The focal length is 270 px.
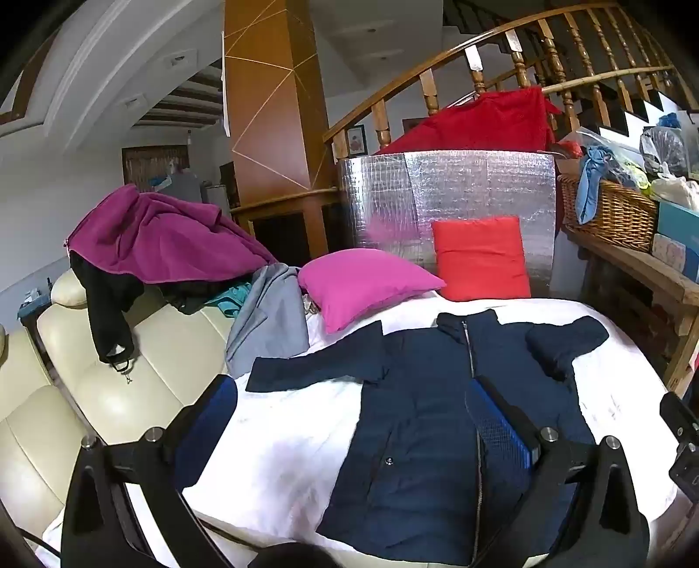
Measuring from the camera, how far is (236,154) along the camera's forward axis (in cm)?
101.1

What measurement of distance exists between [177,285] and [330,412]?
0.53 m

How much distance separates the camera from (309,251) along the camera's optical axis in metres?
1.12

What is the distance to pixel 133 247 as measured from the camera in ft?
1.77

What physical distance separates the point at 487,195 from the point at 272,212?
93.5 centimetres

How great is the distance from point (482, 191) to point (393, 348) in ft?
2.65

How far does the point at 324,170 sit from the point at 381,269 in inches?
24.88

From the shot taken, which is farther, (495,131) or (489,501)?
(495,131)

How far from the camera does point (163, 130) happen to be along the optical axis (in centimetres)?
311.7

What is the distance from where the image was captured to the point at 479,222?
102.4cm

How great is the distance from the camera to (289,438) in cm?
46.7

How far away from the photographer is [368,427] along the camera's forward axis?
0.46m

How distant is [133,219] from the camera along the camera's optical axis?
532mm

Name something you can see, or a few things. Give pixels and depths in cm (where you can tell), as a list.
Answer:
- white sheet (280, 455): 43.0 cm
- magenta pillow (363, 284): 77.0 cm
- silver foil panel (446, 192): 104.3 cm
- navy zip-up jacket (420, 428): 43.1 cm
- red pillow (481, 258): 97.8 cm
- cream sofa (88, 385)

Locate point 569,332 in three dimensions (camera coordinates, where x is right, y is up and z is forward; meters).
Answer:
(0.605, -0.092, 0.543)

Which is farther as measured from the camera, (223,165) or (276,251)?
(223,165)

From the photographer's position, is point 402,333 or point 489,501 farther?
point 402,333

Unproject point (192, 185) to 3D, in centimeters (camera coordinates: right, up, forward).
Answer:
(-243.6, 177.4, 343.9)
